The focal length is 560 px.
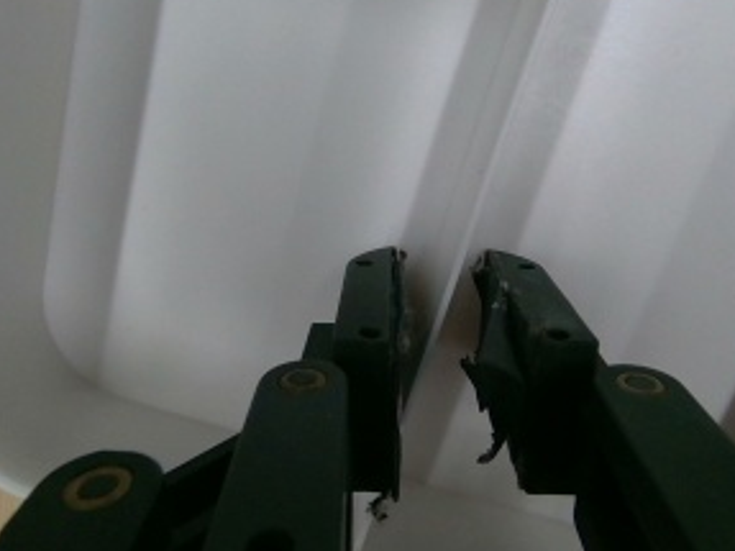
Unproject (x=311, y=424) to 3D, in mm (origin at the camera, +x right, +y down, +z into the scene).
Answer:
(-6, 17, 65)

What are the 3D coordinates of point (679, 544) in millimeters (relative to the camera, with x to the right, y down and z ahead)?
(28, 24, 49)

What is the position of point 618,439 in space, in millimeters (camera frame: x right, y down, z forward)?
(29, 19, 63)

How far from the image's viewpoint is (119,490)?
0.058 m

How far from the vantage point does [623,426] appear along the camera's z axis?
0.063 meters

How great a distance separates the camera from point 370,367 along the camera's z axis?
78 mm

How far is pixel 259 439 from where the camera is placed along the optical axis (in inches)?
2.46

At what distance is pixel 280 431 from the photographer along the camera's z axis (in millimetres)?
64

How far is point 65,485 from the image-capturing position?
5.9cm

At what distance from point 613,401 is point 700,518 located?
0.75 inches

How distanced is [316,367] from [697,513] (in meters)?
0.046

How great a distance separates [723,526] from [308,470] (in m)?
0.039

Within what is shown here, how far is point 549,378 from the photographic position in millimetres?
76

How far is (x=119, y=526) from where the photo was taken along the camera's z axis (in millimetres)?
53

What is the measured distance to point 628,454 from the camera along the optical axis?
0.060m
